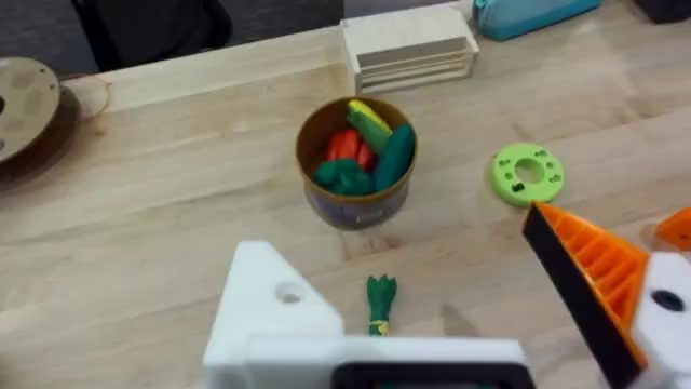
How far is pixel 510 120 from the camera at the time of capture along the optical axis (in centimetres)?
57.0

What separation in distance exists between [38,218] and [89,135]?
137mm

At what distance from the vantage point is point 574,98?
23.00 inches

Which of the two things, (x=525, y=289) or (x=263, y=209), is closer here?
(x=525, y=289)

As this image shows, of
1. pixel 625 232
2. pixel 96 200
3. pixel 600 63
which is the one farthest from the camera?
pixel 600 63

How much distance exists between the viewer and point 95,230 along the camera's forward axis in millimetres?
512

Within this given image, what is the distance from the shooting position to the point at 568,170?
53.0cm

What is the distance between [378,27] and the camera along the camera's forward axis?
59.1 centimetres

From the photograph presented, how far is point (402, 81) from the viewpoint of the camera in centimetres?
59.9

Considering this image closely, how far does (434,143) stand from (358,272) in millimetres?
217

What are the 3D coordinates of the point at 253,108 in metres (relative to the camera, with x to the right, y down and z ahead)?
(-0.135, -0.136, 0.596)

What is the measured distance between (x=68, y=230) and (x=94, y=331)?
0.473ft

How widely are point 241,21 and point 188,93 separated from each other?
1.569m

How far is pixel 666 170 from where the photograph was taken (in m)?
0.524

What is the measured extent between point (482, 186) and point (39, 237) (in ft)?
1.912

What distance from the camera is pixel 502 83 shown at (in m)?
0.602

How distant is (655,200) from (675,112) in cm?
15.8

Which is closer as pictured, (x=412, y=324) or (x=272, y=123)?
(x=412, y=324)

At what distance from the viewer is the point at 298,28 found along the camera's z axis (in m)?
1.967

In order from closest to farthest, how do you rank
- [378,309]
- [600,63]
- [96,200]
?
[378,309] → [96,200] → [600,63]

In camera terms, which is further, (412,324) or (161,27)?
(161,27)

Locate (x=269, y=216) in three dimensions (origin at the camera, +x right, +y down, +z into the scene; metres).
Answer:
(-0.095, 0.024, 0.514)

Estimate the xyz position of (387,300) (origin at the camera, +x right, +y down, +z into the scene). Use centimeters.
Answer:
(5.0, 11.5, 44.0)
